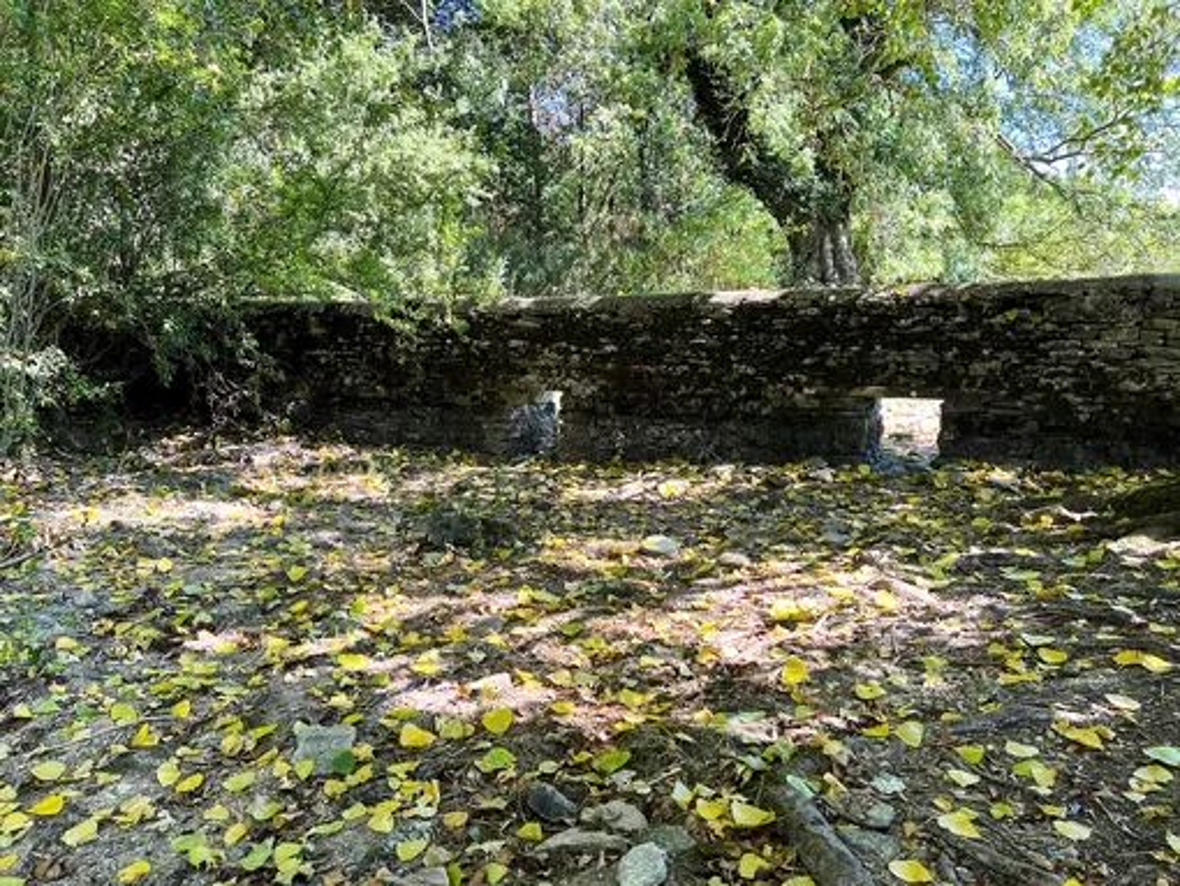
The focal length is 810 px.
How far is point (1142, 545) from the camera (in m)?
3.826
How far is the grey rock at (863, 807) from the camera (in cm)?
207.2
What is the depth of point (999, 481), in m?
5.586
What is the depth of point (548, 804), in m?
2.244
